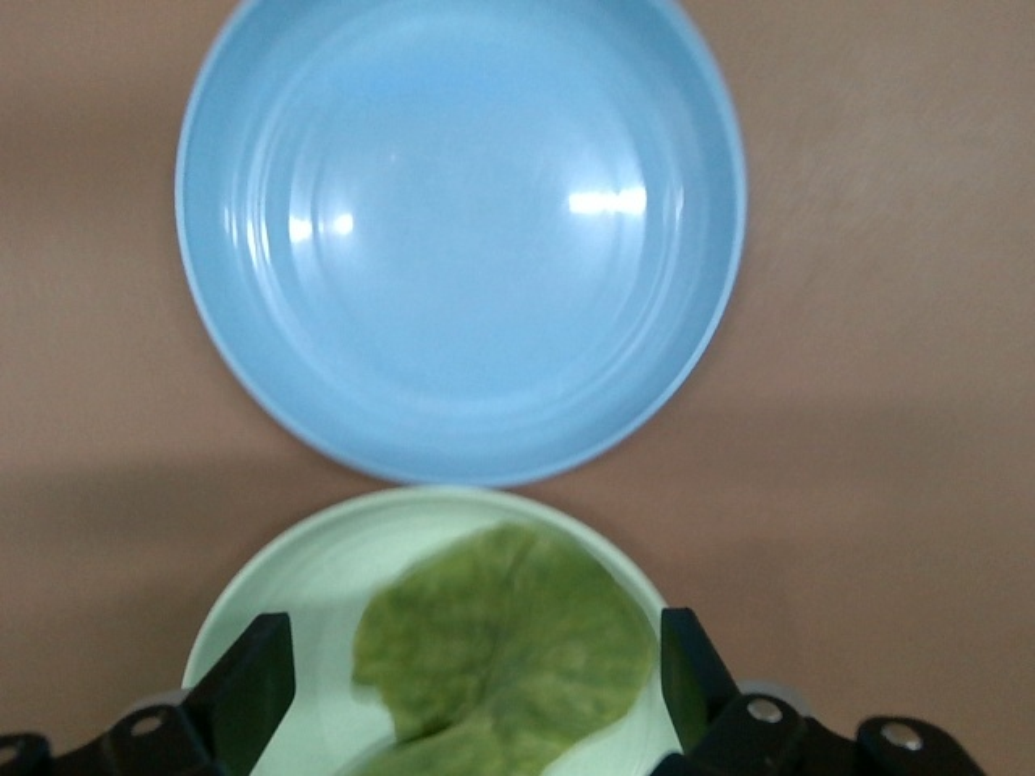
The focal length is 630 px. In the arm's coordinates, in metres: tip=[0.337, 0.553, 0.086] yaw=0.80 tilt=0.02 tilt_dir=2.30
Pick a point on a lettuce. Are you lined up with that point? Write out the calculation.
Lettuce: pixel (505, 645)
Where the gripper would land: (490, 527)
Error right in the image ≈ 0.006 m
Error up in the image ≈ -0.046 m
Image right, in the arm's axes = (cos(yaw), sin(yaw)) = (cos(0.80), sin(0.80)) = (0.697, 0.717)
Image up, in the arm's axes = (-sin(yaw), cos(yaw)) = (-0.717, 0.697)
Move = error right * image right + error up * image up = 0.006 * (0.697, 0.717) + (-0.046) * (-0.717, 0.697) = (0.037, -0.028) m
New position = tip + move = (0.337, 0.553) + (0.037, -0.028) = (0.374, 0.525) m
Length of the move = sqrt(0.037^2 + (-0.028)^2) = 0.046 m
Lined up (within 0.02 m)? 0.046 >= 0.02, so no
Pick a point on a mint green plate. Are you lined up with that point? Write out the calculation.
Mint green plate: pixel (309, 576)
Where the gripper would land: (490, 527)
Error right in the image ≈ -0.070 m
Error up in the image ≈ -0.017 m
Image right, in the arm's axes = (cos(yaw), sin(yaw)) = (cos(0.80), sin(0.80)) = (0.697, 0.717)
Image up, in the arm's axes = (-sin(yaw), cos(yaw)) = (-0.717, 0.697)
Move = error right * image right + error up * image up = -0.070 * (0.697, 0.717) + (-0.017) * (-0.717, 0.697) = (-0.037, -0.062) m
New position = tip + move = (0.337, 0.553) + (-0.037, -0.062) = (0.300, 0.491) m
Length of the move = sqrt((-0.037)^2 + (-0.062)^2) = 0.072 m
Lined up (within 0.02 m)? 0.072 >= 0.02, so no
